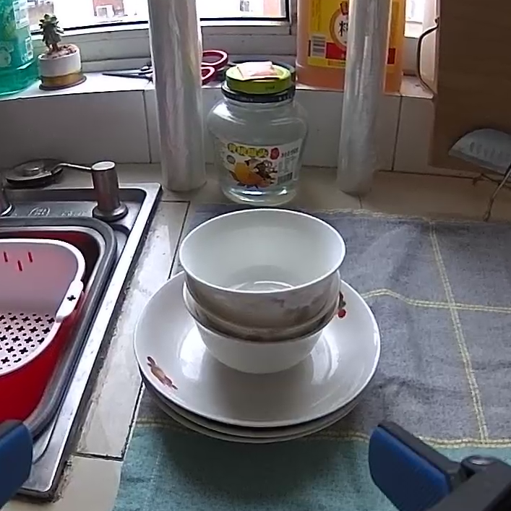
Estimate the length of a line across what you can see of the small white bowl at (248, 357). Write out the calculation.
Real size ≈ 7.5 cm
Edge pixels: (204, 346), (310, 352)
Size in the image = √((310 - 204)² + (352 - 346)²) = 106 px
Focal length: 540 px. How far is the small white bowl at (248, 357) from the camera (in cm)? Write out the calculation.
Distance = focal length × real size / size in the image = 540 × 7.5 / 106 = 38.2 cm
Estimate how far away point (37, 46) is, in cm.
72.8
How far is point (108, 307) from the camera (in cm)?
48.8
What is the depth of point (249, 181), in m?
0.60
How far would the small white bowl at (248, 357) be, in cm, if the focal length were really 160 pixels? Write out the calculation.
Distance = focal length × real size / size in the image = 160 × 7.5 / 106 = 11.3 cm
